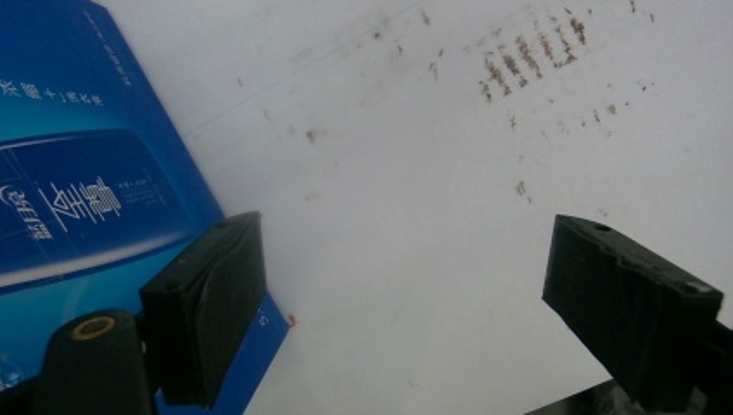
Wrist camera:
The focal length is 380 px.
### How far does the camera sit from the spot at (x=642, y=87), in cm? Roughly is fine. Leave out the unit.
24

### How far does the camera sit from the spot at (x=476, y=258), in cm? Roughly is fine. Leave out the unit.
26

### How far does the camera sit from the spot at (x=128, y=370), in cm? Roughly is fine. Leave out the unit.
5

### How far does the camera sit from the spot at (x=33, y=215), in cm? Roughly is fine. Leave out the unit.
13

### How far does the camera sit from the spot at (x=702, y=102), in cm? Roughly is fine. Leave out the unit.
24

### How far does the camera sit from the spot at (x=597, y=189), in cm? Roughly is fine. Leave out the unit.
25

